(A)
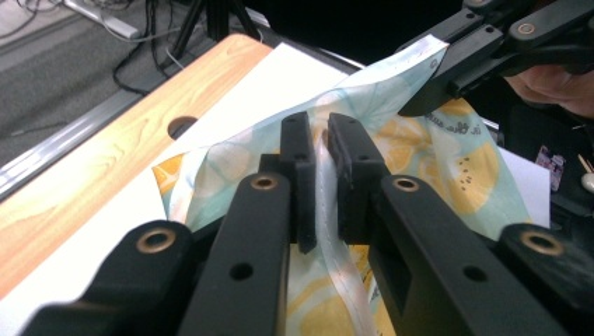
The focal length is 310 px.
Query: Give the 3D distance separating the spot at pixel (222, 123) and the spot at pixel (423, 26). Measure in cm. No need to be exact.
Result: 96 cm
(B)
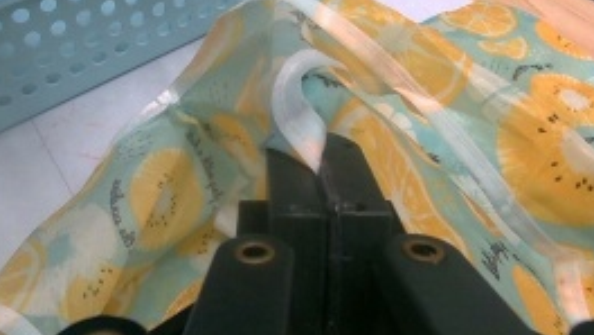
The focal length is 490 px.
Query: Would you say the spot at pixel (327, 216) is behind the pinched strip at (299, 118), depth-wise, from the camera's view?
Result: No
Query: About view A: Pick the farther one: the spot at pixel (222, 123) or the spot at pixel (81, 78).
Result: The spot at pixel (81, 78)
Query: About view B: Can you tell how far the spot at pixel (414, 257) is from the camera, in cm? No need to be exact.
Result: 7 cm
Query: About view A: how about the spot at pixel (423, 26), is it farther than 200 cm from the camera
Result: No
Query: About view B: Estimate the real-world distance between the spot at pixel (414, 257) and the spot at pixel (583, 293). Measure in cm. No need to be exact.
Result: 17 cm
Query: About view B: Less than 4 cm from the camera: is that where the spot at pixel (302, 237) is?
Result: No
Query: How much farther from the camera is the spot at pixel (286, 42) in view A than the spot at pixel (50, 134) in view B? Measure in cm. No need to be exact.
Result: 120 cm
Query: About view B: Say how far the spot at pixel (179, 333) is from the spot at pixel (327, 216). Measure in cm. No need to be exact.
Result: 3 cm
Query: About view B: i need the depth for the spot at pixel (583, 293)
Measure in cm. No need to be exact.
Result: 20 cm
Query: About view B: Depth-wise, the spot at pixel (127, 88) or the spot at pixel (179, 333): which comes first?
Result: The spot at pixel (179, 333)
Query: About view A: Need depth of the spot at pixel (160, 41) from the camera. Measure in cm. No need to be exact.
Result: 144 cm
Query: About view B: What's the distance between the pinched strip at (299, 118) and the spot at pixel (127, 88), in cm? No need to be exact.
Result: 22 cm
